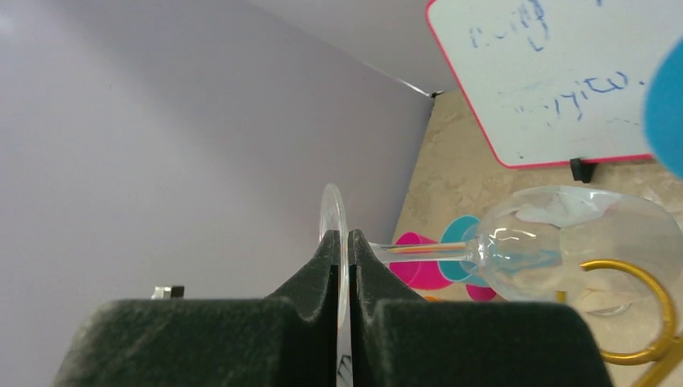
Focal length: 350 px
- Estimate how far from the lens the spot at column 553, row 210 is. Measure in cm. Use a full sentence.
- The spot at column 553, row 210 appears at a camera distance of 17.1 centimeters.
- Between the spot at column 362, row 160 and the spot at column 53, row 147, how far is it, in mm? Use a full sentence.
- Going straight from the spot at column 53, row 147 to the spot at column 362, row 160 covers 643 millimeters.
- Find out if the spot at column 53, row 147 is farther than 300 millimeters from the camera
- yep
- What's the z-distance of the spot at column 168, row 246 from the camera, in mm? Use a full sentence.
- The spot at column 168, row 246 sits 741 millimeters from the camera.
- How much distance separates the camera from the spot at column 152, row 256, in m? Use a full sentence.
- Relative to the camera, the spot at column 152, row 256 sits at a depth of 0.731 meters.
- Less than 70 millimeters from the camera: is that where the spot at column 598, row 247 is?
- nope
